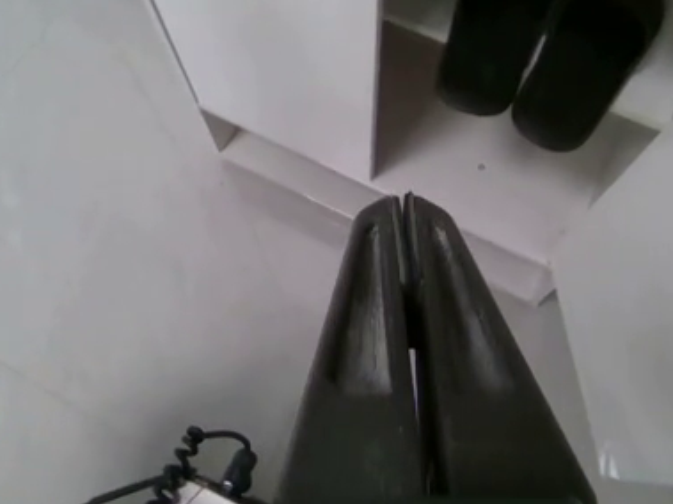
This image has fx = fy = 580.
Give an estimate of the distance between the point at x=153, y=50 and the point at x=270, y=242. Give it in centimetres.
Answer: 42.6 centimeters
How far from the camera would you say the point at x=59, y=36 is, in centimetres?
Answer: 106.2 centimeters
in the picture how much farther away the point at x=153, y=50 is than the point at x=139, y=370
Give it in centimetres.
Answer: 17.4 centimeters
What is the distance between the camera and the point at x=423, y=125, in centimetres?
Answer: 81.1 centimeters
What depth does the camera see the point at x=61, y=293 at, in centimetres?
Answer: 89.4 centimeters
Tell me how far into the scene the point at x=47, y=215 sits, measured from the camera. Give it in centimetres.
Answer: 93.8 centimeters
